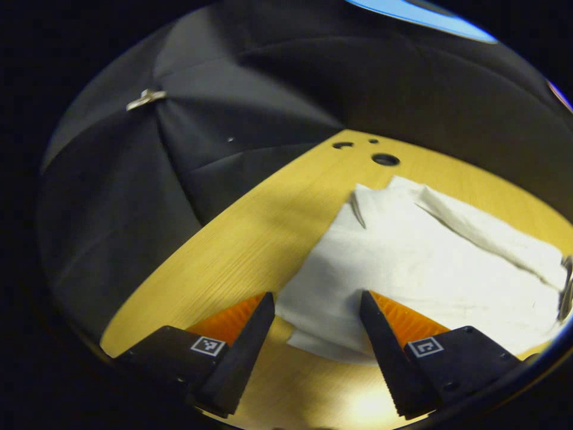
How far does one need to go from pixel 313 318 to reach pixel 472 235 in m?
0.20

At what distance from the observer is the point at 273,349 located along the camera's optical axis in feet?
0.36

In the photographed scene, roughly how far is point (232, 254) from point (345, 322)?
0.13m

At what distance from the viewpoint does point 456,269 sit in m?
0.12

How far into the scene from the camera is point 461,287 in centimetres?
10.6

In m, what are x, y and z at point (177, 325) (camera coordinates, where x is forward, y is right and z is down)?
(0.129, -0.108, 0.113)

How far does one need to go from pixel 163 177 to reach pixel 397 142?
2.098 ft

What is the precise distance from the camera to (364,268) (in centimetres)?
15.0

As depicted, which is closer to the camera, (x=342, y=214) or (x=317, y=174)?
(x=342, y=214)

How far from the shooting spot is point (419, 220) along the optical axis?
0.18 meters

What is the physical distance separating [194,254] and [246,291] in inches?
3.25

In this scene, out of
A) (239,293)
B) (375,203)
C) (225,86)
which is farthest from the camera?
(225,86)

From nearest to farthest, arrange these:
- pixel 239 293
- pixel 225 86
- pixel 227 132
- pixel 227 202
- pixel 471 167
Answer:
pixel 239 293, pixel 471 167, pixel 225 86, pixel 227 132, pixel 227 202

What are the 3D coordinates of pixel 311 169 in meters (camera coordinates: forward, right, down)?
(0.298, 0.038, -0.083)

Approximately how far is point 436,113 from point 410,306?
0.39 m

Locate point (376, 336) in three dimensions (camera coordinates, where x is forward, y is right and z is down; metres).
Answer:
(0.084, 0.050, 0.084)

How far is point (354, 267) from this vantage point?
0.15m

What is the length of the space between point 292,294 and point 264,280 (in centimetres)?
3.0

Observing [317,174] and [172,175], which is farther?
[172,175]

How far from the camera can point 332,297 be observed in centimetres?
13.5

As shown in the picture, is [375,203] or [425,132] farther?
[425,132]

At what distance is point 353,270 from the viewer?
15.1 centimetres

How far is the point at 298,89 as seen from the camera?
36.7 centimetres
